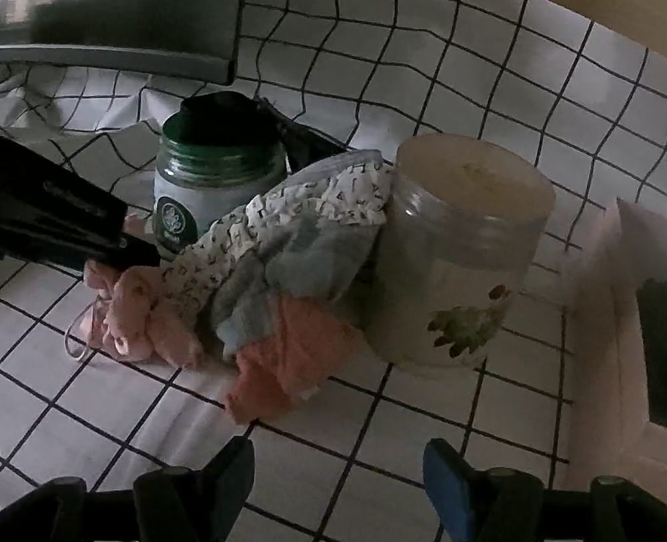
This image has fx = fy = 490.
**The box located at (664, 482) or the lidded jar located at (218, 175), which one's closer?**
the box

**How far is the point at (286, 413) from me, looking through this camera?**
22.3 centimetres

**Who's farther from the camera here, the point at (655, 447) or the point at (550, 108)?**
the point at (550, 108)

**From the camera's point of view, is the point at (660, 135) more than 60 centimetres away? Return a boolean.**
false

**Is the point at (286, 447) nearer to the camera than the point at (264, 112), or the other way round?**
the point at (286, 447)

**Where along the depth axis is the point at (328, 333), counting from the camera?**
19.2 centimetres

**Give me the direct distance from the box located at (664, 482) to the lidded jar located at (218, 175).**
25.7 centimetres

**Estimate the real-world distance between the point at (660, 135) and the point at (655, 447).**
26.1 centimetres

